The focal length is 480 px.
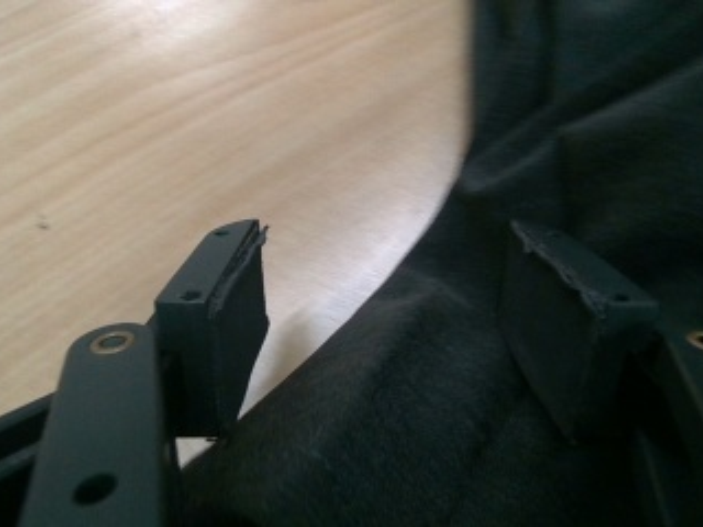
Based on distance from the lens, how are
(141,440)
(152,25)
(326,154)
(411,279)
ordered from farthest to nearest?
(152,25) → (326,154) → (411,279) → (141,440)

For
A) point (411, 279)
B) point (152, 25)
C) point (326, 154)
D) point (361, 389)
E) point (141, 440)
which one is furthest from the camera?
point (152, 25)

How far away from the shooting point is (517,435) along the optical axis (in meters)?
0.09

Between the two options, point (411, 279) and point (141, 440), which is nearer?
point (141, 440)

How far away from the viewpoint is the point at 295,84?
0.534 ft

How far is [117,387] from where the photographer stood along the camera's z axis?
0.06 metres

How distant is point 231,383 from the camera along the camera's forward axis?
0.249 ft

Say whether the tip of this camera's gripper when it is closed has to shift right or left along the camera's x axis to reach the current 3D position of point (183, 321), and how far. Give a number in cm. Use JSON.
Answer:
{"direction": "left", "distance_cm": 2.9}

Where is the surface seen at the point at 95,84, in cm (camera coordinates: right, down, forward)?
(-8.9, -6.2, 16.5)

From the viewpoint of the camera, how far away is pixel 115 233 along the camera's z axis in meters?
0.14

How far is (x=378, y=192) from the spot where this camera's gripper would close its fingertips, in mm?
42

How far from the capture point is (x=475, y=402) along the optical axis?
0.09 metres

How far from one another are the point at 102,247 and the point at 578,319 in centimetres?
12.9

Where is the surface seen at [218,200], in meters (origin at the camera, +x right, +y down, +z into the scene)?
(-0.041, -0.019, 0.146)

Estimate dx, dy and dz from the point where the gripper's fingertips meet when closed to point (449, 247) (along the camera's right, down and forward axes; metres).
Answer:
(0.019, 0.000, 0.013)

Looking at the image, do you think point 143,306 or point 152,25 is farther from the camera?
point 152,25

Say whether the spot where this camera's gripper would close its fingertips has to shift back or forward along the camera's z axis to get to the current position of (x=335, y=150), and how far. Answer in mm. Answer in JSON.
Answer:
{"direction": "forward", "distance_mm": 44}

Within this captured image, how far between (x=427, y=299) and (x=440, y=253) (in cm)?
1.8

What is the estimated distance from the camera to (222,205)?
0.477 feet

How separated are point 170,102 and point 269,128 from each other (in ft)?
0.12

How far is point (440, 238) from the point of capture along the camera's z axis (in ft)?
0.40

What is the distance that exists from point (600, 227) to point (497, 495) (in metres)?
0.07

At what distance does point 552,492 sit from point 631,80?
11.0 cm

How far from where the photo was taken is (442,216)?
129mm

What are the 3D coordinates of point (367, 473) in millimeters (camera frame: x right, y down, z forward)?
(3, 36, 81)

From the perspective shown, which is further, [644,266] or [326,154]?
[326,154]

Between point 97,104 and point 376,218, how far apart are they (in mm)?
104
